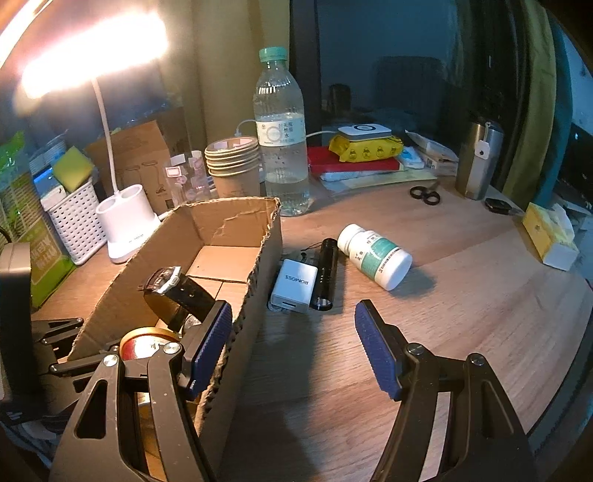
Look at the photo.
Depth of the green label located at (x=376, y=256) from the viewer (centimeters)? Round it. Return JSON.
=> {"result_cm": 21}
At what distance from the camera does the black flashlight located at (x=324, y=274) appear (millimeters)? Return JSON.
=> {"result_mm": 219}
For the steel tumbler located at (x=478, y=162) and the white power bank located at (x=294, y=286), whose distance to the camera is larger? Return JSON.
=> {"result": "steel tumbler"}
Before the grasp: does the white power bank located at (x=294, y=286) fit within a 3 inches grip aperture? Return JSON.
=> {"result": true}
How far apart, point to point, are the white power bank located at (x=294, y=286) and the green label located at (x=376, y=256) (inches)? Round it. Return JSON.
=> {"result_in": 3}
